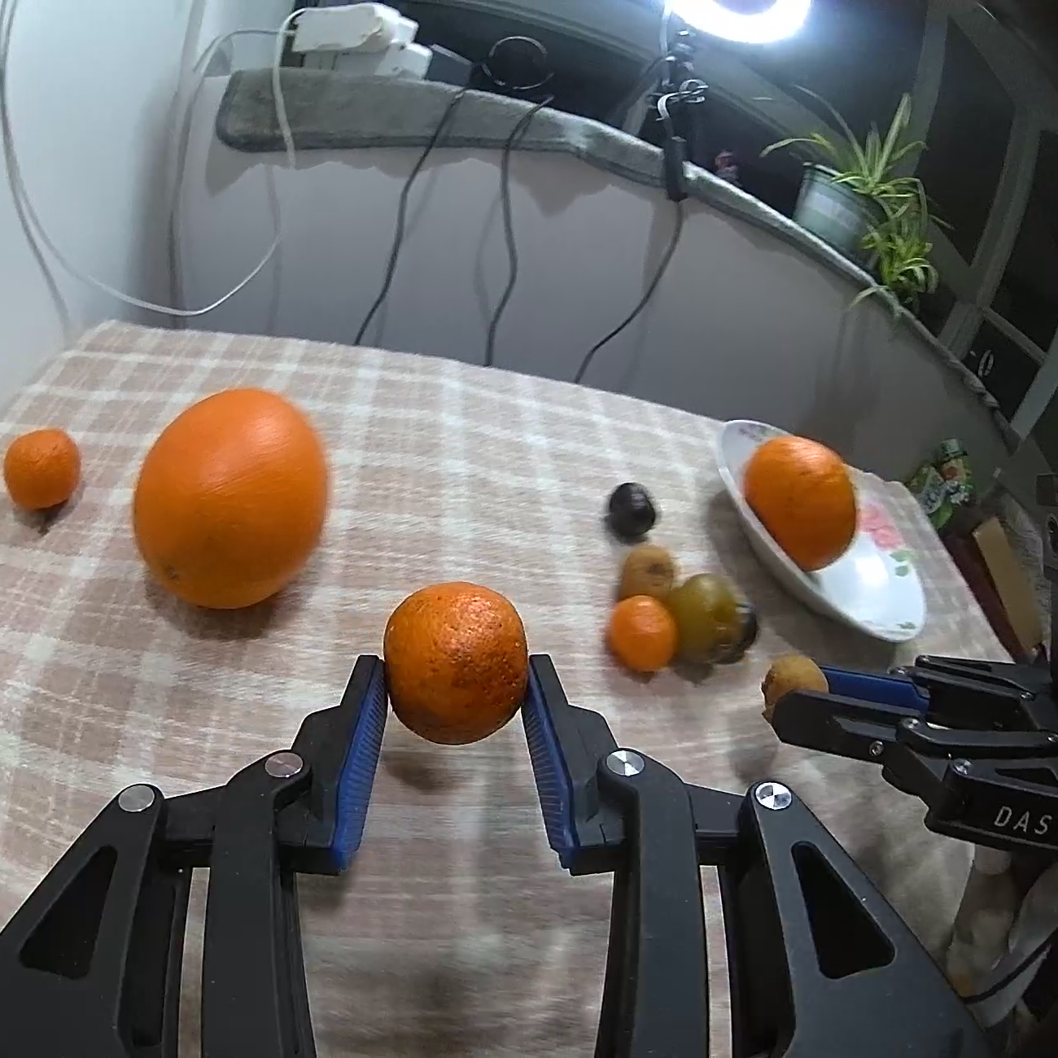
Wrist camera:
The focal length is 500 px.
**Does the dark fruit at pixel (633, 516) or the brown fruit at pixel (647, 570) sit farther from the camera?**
dark fruit

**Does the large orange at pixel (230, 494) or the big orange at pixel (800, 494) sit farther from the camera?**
big orange

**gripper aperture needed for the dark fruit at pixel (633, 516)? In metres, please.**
0.024

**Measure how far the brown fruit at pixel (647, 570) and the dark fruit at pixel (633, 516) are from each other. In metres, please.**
0.039

